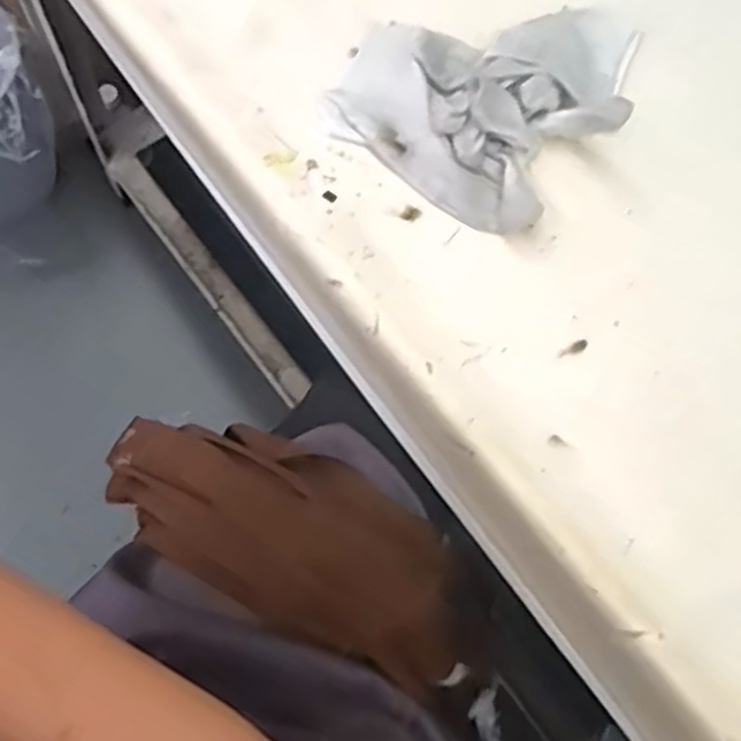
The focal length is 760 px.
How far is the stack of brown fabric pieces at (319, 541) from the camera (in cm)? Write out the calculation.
Edge pixels: (128, 424), (485, 661)
True span ≈ 27.2 cm
Span in pixels = √((485 - 128)² + (661 - 424)²) = 429 px
Distance = focal length · true span / span in pixels = 760 · 27.2 / 429 = 48.2 cm
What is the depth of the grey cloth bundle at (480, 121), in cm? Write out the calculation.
Edge pixels: (327, 113), (632, 113)
True span ≈ 16.7 cm
Span in pixels = 632 - 327 = 305 px
Distance = focal length · true span / span in pixels = 760 · 16.7 / 305 = 41.6 cm
